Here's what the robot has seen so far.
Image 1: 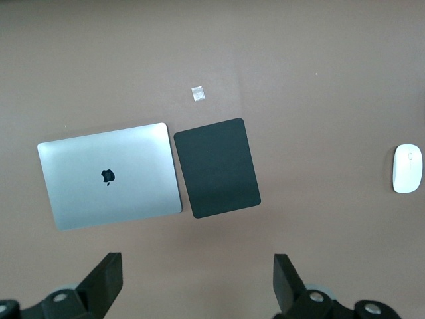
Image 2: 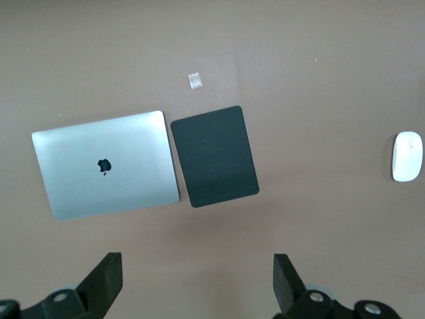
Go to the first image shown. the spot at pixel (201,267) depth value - 623 millimeters
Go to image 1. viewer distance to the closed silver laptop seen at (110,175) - 589 millimeters
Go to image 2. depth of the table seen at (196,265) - 628 millimeters
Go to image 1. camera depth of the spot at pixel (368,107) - 573 millimeters
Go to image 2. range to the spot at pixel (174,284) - 637 millimeters
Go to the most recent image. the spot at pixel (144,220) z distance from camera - 611 millimeters
